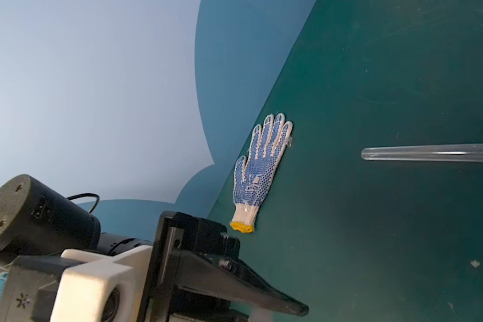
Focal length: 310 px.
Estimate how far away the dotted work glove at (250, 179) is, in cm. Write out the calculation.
Actual size ~ 20.5 cm
Edges: (232, 228), (275, 118)
Size in the image = sqrt((275 - 232)**2 + (228 - 118)**2) = 118 px
Distance = focal length * actual size / size in the image = 310 * 20.5 / 118 = 53.9 cm
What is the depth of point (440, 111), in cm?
32.2
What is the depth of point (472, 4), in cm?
33.3
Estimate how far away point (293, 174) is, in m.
0.485
